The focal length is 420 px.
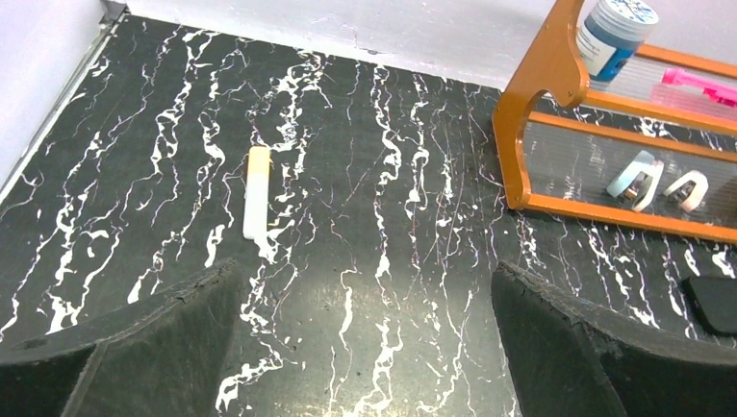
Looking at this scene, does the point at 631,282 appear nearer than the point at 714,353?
No

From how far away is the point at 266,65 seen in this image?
0.60 meters

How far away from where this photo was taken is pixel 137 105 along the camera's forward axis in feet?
1.67

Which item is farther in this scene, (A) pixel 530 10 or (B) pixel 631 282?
(A) pixel 530 10

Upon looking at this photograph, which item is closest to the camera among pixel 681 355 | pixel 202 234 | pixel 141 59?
pixel 681 355

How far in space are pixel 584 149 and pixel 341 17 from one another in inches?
16.47

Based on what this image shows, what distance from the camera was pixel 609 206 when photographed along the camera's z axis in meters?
0.56

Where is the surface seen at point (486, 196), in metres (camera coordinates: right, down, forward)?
(0.153, -0.015, 0.537)

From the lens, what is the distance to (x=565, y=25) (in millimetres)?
468

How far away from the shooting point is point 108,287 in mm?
378

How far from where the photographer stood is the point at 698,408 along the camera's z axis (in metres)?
0.06

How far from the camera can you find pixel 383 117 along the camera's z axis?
1.920 ft

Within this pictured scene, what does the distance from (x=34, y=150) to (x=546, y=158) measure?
63.8 centimetres

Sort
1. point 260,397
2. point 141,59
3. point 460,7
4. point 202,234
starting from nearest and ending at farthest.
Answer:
point 260,397, point 202,234, point 141,59, point 460,7

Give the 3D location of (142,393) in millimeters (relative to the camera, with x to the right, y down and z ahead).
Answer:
(-47, 38, 85)

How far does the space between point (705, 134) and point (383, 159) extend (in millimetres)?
614

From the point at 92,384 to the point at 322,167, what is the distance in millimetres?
447

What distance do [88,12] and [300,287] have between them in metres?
0.48

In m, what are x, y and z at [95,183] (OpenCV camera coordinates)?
(-0.286, -0.026, 0.436)

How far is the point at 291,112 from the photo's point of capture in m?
0.55

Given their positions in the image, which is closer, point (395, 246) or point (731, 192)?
point (395, 246)

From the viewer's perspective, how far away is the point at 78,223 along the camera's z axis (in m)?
0.41

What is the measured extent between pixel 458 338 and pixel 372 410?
11.3 cm
